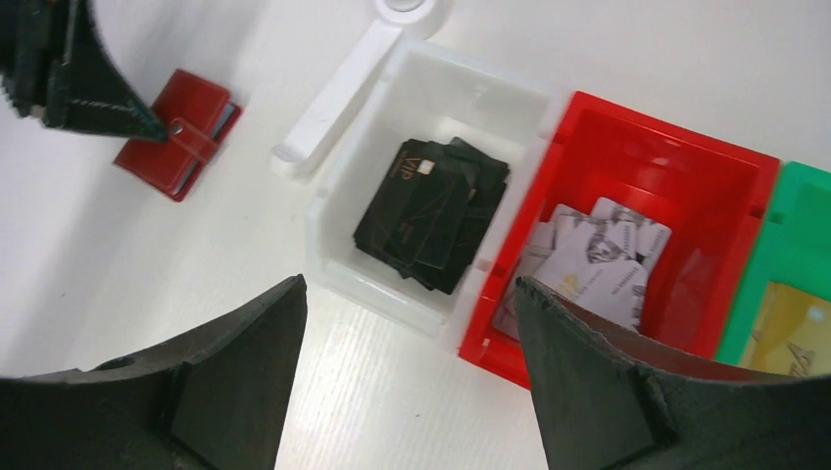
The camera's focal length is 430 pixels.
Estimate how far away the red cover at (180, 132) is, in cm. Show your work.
True size ~ 10.3 cm
Edges: (147, 182), (214, 84)
Apparent size = sqrt((214 - 147)**2 + (182 - 84)**2) = 119 px
Distance = focal length * true size / apparent size = 430 * 10.3 / 119 = 37.2 cm
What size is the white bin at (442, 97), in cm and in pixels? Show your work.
True size ~ 18.0 cm
Edges: (369, 309), (479, 63)
Apparent size = sqrt((479 - 369)**2 + (309 - 63)**2) = 269 px
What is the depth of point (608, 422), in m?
0.079
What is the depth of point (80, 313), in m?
0.364
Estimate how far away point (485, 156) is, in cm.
32.9
